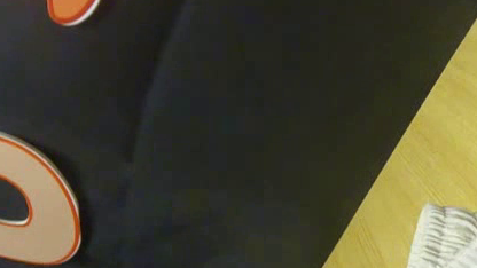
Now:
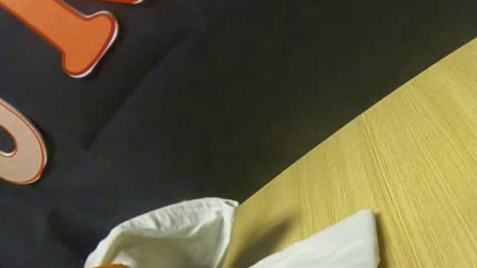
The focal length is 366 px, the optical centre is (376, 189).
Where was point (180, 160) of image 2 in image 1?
[288, 124]
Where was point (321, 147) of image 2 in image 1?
[474, 48]
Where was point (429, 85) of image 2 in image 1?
out of view
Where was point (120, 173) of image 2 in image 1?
[198, 179]
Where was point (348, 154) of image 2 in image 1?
out of view
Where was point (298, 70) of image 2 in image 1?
out of view
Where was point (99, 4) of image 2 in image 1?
out of view
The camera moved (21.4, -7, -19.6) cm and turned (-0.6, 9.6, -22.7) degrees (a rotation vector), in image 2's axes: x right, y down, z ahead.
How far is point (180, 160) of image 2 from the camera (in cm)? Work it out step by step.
Same point in image 1: (288, 124)
Lens distortion: too large to triangulate
Depth by eye ≈ 55.2 cm
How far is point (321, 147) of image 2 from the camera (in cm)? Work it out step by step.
Same point in image 1: (474, 48)
Lens distortion: too large to triangulate
Depth by eye ≈ 62.2 cm
